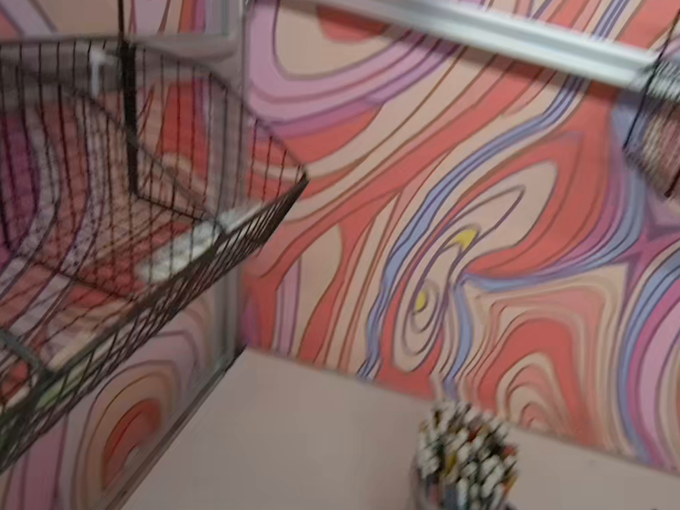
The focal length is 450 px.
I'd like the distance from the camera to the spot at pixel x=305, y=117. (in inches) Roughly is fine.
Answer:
around 22 inches
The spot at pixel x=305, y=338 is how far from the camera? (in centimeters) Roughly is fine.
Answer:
around 70 centimeters
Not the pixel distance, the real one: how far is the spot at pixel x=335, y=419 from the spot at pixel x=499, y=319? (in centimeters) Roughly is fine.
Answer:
around 25 centimeters
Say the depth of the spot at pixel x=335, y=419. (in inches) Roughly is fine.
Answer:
around 23 inches
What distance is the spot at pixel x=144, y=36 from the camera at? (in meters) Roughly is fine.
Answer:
around 0.41 meters
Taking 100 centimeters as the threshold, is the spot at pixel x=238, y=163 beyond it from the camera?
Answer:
no
